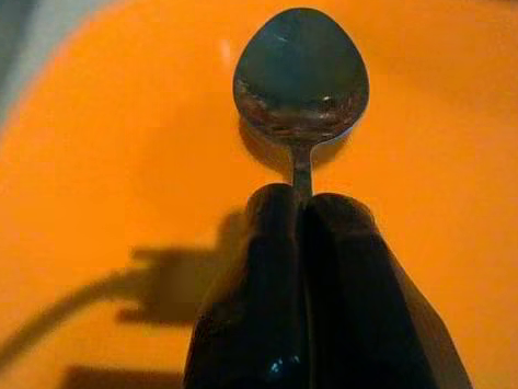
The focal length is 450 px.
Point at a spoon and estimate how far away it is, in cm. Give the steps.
Position in the image: (300, 78)
Edges: (258, 131), (361, 58)
Apparent span = sqrt((361 - 258)^2 + (131 - 58)^2) = 126 px
Physical span ≈ 3.9 cm
Distance from the camera = focal length * physical span / apparent span = 450 * 3.9 / 126 = 13.9 cm
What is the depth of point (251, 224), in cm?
8.7
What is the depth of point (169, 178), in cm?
15.8
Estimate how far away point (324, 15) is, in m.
0.140
